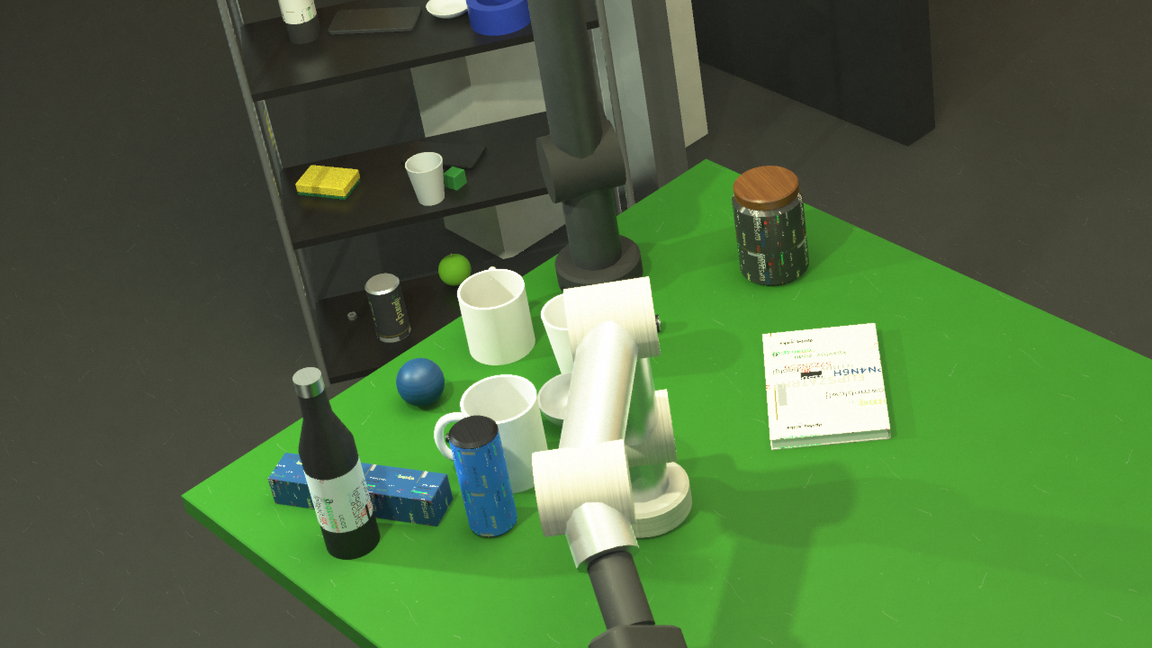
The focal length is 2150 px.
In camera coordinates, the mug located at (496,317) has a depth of 2.51 m.
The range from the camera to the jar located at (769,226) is 2.54 m.
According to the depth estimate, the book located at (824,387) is 2.41 m from the camera.
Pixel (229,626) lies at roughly 3.54 m from the camera.
